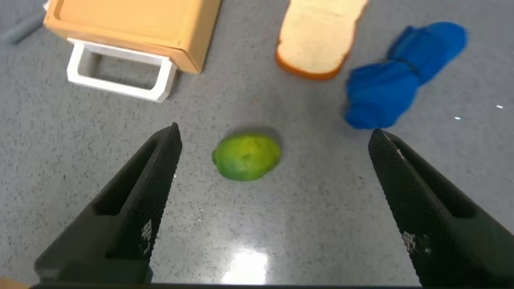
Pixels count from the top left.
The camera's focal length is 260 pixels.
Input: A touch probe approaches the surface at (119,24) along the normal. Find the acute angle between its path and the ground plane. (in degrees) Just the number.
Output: 88
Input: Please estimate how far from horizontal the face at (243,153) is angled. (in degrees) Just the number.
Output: 1
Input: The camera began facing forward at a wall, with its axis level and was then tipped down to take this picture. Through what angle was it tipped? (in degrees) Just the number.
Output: 81
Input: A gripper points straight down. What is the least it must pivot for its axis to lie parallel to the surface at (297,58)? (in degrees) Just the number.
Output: 88
